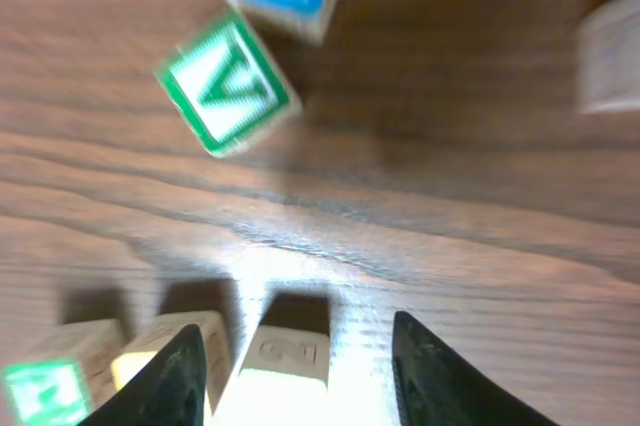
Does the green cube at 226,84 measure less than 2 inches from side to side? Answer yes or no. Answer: yes
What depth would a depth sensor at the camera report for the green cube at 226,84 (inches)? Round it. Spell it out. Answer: four inches
